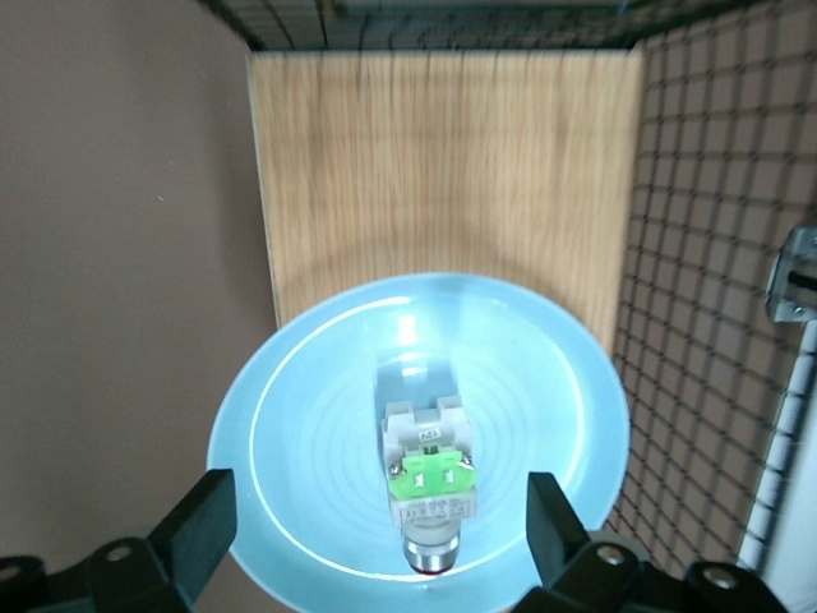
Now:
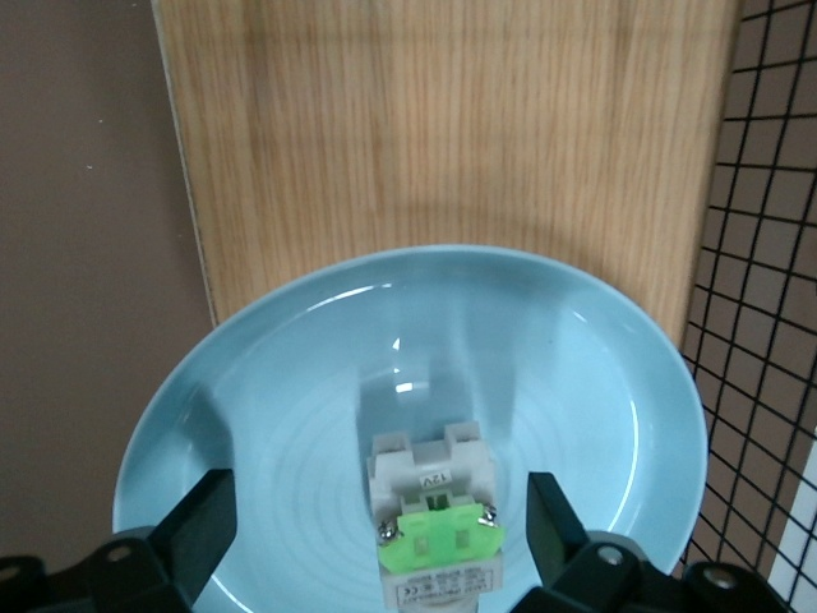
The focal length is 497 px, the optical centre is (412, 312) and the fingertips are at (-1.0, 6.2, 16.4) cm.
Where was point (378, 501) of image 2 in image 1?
[389, 449]
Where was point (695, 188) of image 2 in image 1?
[618, 233]
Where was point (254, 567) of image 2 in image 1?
[296, 506]
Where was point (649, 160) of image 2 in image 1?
[583, 214]
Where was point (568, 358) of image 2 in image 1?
[526, 352]
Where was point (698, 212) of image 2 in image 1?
[621, 250]
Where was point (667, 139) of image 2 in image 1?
[595, 200]
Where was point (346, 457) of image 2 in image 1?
[366, 421]
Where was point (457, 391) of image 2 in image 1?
[446, 374]
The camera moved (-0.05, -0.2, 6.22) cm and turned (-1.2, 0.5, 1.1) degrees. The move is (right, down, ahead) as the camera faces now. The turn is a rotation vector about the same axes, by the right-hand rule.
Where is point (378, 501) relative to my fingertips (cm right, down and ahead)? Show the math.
In image 1: (389, 449)
Lens distortion: small
Without the rotation = (389, 449) rotated by (1.2, -0.5, -1.1) degrees = (387, 438)
Shift in y = 438 - 501 = -63 px
Pixels from centre = 438 - 312 = 126 px
Depth = (focal length × move down - pixels from centre × move ahead) / shift = (497 × (-0.2) - 126 × 6.22) / (-63) = (-99.4 - 783.72) / (-63) = -883.12 / (-63) = 14.0 cm
Right of the camera = (x - centre x) × depth / focal length = (378 - 412) × 14.0 / 497 = -1.0 cm
Down from the camera = (y - centre y) × depth / focal length = (501 - 312) × 14.0 / 497 = 5.3 cm
From the fingertips = (right, down, depth) - fingertips = (-1.0, 5.3, 14.0) - (-1.0, 6.2, 16.4) = (0.0, -0.9, -2.4) cm
Between the fingers? maybe
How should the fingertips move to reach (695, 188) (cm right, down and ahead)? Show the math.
In image 1: (618, 233)
Lens distortion: small
Without the rotation = (618, 233) rotated by (1.2, -0.5, -1.1) degrees = (612, 219)
Shift in x = 612 - 695 = -83 px
Pixels from centre = 612 - 412 = 200 px
Depth = (focal length × move right - pixels from centre × move ahead) / shift = (497 × (-0.05) - 200 × 6.22) / (-83) = (-24.85 - 1244) / (-83) = -1268.85 / (-83) = 15.3 cm
Right of the camera = (x - centre x) × depth / focal length = (695 - 412) × 15.3 / 497 = 8.7 cm
Down from the camera = (y - centre y) × depth / focal length = (188 - 312) × 15.3 / 497 = -3.8 cm
From the fingertips = (right, down, depth) - fingertips = (8.7, -3.8, 15.3) - (-1.0, 6.2, 16.4) = (9.7, -10.0, -1.1) cm
Between the fingers? no
